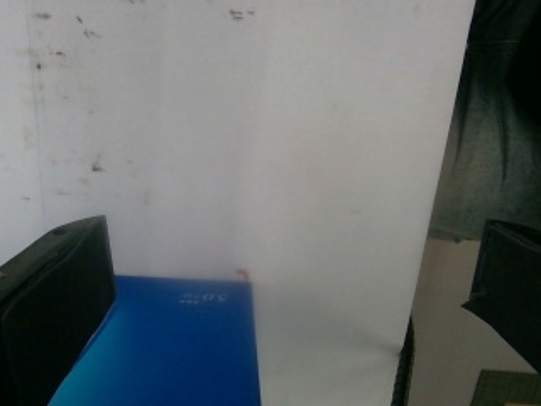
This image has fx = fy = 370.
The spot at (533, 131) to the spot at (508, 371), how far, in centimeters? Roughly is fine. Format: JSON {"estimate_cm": 116}
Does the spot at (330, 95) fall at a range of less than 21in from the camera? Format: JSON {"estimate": true}
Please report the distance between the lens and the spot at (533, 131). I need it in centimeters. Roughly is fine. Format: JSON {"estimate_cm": 39}
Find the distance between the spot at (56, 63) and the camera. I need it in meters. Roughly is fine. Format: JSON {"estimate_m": 0.24}
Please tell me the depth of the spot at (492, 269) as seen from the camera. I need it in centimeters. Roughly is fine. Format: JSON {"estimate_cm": 9}
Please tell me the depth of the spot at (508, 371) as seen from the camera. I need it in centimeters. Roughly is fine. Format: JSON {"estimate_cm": 122}
